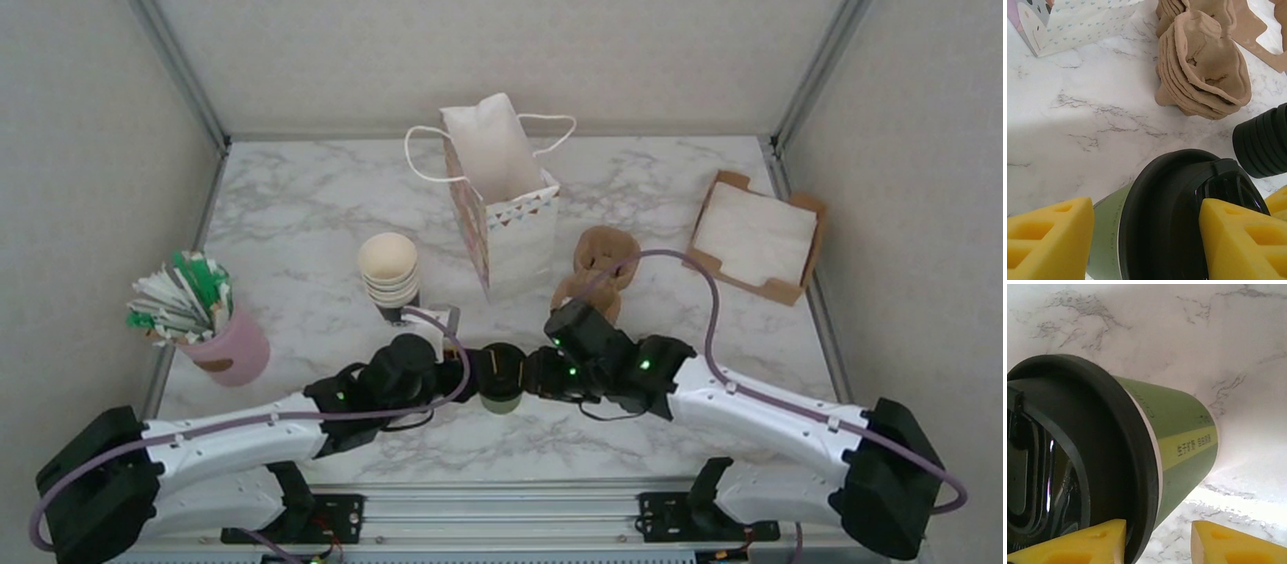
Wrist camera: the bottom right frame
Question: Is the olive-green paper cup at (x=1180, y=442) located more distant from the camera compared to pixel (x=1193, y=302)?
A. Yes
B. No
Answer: B

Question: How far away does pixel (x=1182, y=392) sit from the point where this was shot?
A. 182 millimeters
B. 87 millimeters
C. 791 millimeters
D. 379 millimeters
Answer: A

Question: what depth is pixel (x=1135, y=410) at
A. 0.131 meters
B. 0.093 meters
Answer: B

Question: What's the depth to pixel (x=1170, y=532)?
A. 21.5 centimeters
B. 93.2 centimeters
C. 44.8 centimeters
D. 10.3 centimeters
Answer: A

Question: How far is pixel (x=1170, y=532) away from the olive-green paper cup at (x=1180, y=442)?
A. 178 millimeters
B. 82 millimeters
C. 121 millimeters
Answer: C

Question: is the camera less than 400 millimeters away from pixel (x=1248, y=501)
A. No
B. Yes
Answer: B

